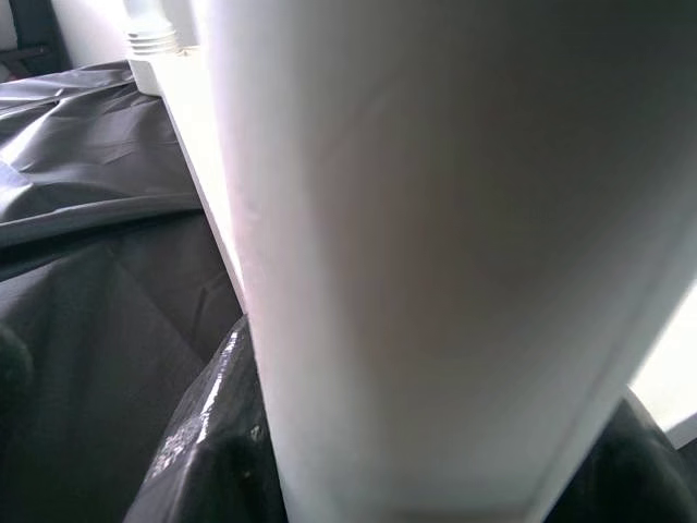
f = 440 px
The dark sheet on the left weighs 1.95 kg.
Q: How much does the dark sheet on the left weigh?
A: 1.95 kg
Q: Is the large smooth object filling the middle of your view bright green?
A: No, it's white or pale grey.
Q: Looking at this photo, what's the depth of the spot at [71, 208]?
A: approx. 0.252m
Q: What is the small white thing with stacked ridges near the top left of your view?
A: A white ridged, collar-like fitting
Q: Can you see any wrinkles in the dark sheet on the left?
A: Yes, the dark sheet on the left has folds and wrinkles in it.
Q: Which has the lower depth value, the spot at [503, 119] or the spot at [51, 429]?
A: the spot at [503, 119]
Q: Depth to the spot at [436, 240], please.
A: approx. 0.049m
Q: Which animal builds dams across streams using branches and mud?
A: Beavers build dams across streams using branches and mud.
